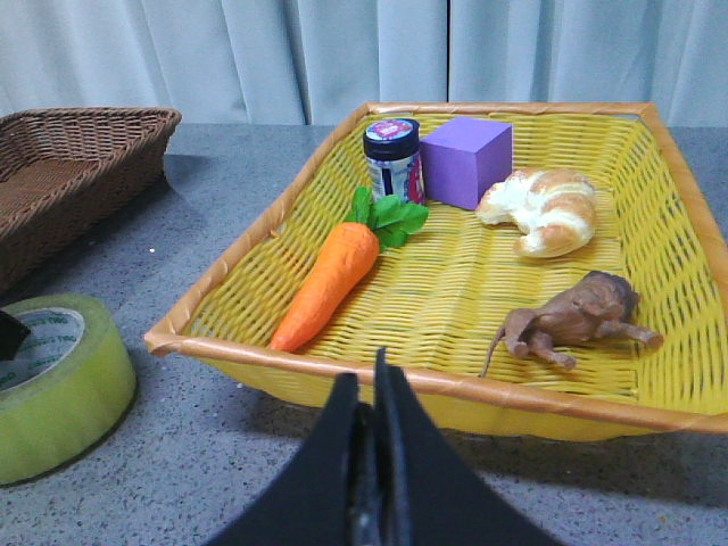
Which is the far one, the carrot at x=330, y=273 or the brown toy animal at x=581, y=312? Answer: the carrot
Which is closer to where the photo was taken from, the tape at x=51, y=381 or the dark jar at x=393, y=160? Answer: the tape
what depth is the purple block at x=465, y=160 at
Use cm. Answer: 48.4 centimeters
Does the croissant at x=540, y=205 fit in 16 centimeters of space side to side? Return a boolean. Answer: true
